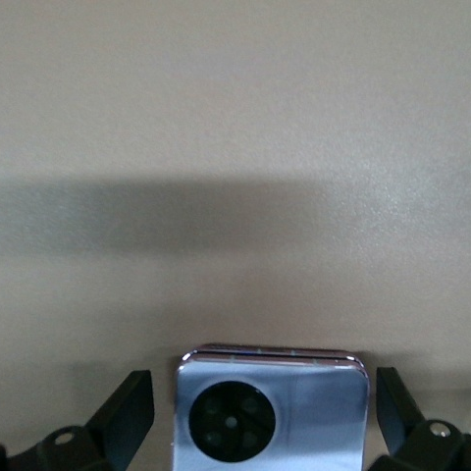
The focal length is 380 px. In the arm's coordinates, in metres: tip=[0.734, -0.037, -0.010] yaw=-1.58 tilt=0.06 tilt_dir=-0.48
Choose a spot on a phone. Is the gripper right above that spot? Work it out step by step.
Phone: at (260, 407)
Spot straight below the gripper: (264, 375)
Error right in the picture ≈ -0.001 m
Error up in the picture ≈ -0.005 m
Picture right, in the arm's axes = (cos(yaw), sin(yaw)) = (cos(-1.58), sin(-1.58)) = (-0.009, -1.000)
Picture up, in the arm's axes = (-sin(yaw), cos(yaw)) = (1.000, -0.009)
Move = error right × picture right + error up × picture up = -0.001 × (-0.009, -1.000) + (-0.005) × (1.000, -0.009) = (-0.005, 0.001) m
Goal = tip + move = (0.734, -0.037) + (-0.005, 0.001) = (0.729, -0.036) m
Distance to move = √((-0.005)² + 0.001²) = 0.005 m
Lined up (within 0.02 m)? 0.005 < 0.02, so yes
